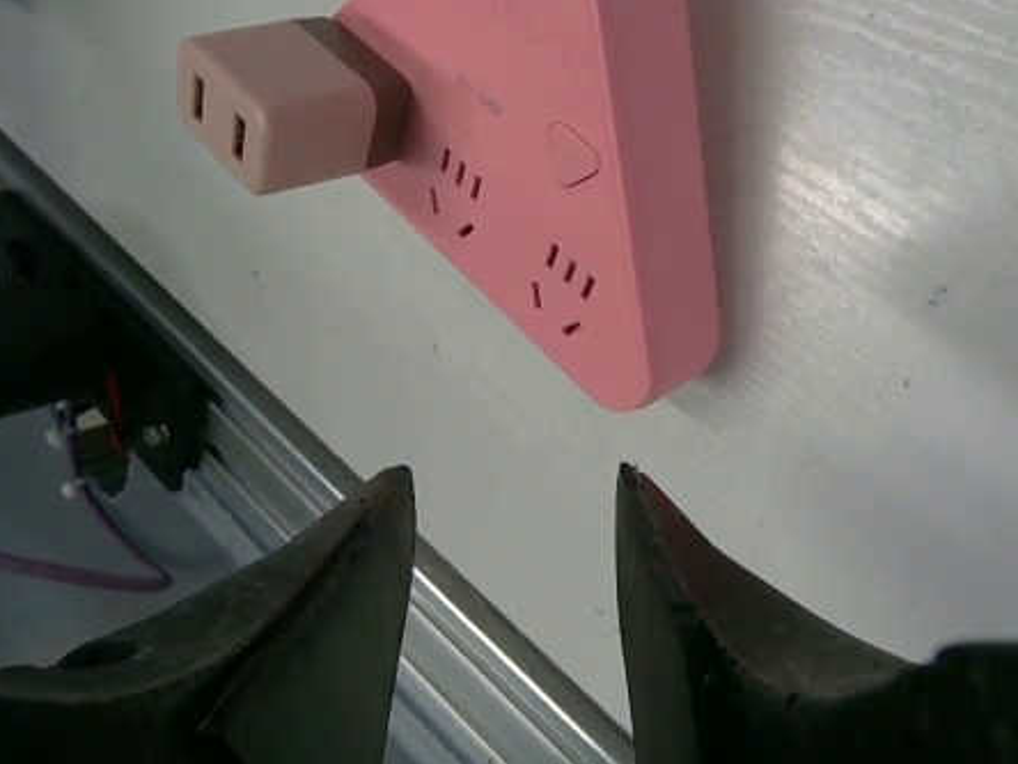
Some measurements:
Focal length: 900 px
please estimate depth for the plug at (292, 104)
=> Looks like 21.4cm.
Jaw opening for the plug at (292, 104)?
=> The plug at (292, 104): about 5.8cm.
